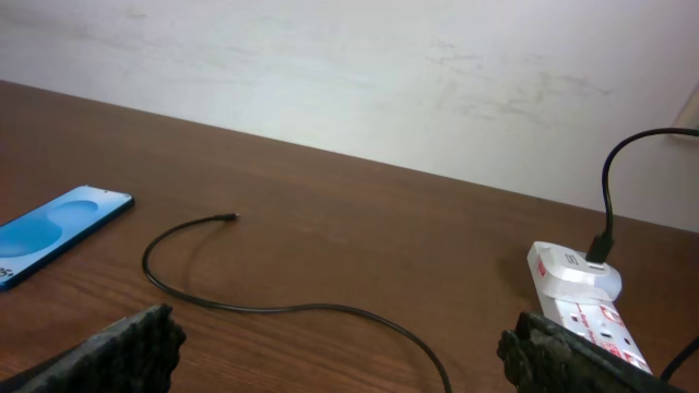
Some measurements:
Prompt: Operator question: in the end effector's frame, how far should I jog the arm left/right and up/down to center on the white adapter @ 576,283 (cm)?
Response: 21.0 right, then 13.7 down

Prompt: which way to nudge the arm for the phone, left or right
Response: left

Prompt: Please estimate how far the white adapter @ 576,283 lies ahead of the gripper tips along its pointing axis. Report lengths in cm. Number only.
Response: 19.1

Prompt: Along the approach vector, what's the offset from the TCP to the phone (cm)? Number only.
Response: 21.9

